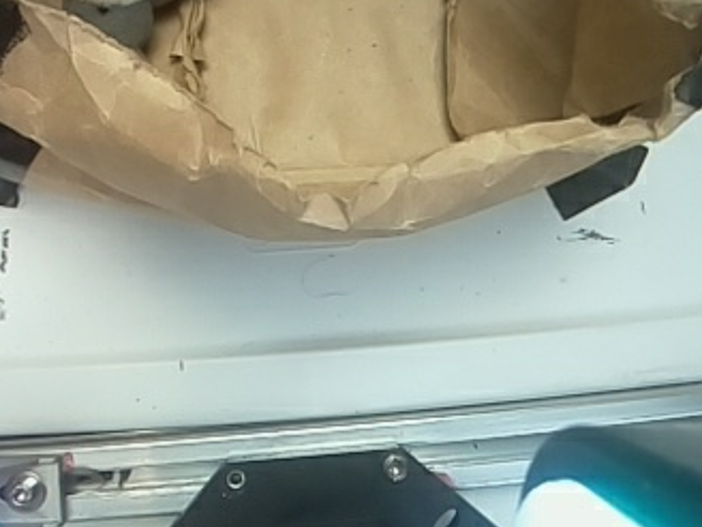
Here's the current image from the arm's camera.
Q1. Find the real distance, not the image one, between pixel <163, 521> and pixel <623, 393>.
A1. 19.1 cm.

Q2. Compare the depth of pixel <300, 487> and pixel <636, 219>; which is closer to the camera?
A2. Pixel <300, 487>.

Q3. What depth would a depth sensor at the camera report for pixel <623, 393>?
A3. 30.1 cm.

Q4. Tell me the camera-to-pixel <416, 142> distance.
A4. 28.8 cm.

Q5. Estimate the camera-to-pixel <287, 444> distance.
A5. 27.8 cm.

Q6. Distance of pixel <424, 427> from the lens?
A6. 28.8 cm.

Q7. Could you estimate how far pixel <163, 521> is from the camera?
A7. 27.2 cm.

